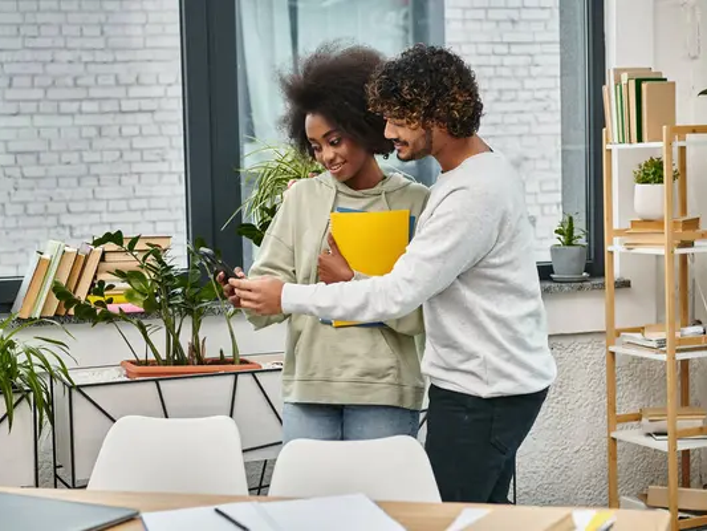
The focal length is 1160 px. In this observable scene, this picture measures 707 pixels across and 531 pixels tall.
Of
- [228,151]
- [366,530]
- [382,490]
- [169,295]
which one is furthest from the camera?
[228,151]

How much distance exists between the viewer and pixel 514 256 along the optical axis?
7.79ft

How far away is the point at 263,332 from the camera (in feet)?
12.9

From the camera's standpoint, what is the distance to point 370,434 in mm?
2592

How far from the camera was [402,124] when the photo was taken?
7.88ft

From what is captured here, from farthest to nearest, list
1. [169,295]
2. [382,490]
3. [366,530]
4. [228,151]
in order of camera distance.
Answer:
[228,151] > [169,295] > [382,490] > [366,530]

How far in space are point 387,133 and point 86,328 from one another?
1666mm

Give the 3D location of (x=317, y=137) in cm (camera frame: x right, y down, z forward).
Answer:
(-8, -29, 262)

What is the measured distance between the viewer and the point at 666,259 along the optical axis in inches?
151

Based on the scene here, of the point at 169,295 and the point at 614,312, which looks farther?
the point at 614,312

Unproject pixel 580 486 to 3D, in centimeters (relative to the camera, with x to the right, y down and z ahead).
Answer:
(87, 84, 444)

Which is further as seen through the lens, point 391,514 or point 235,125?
point 235,125

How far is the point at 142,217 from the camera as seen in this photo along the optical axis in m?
4.01

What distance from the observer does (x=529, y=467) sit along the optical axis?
438 centimetres

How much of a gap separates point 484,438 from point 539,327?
263 mm

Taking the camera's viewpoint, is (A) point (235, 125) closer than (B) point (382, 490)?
No

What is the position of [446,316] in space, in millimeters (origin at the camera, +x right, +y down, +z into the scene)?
(191, 105, 2389)

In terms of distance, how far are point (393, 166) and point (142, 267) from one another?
4.00 feet

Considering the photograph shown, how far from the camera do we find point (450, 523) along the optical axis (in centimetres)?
193

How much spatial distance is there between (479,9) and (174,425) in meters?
2.48

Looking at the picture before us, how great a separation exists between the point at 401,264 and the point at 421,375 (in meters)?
0.38

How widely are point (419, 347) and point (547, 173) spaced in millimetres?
2025

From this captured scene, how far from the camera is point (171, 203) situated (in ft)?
13.3
